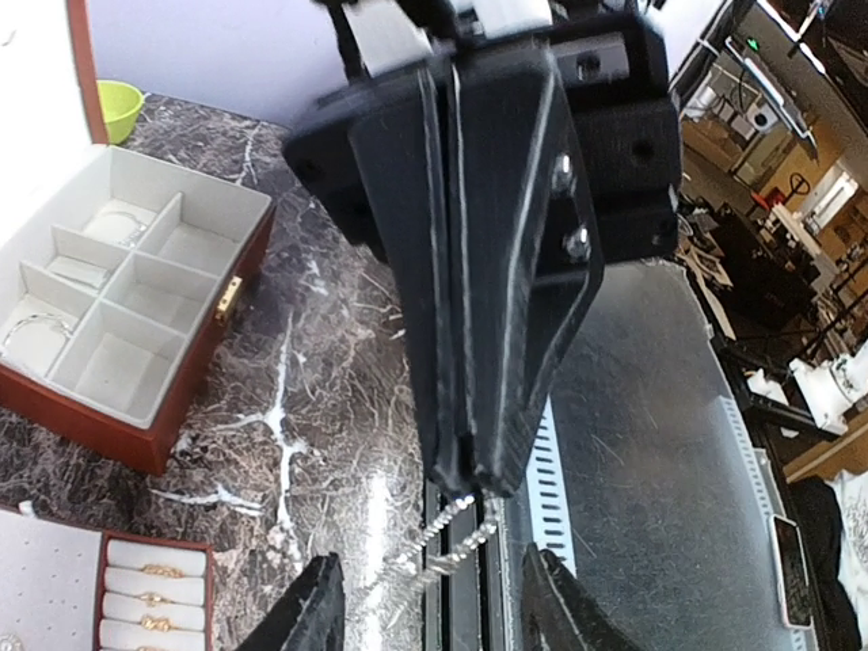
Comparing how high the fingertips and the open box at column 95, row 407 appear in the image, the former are lower.
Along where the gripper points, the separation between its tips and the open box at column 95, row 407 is 10 centimeters.
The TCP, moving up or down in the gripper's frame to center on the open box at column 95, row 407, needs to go 3 centimeters down.
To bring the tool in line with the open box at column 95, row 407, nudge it left.
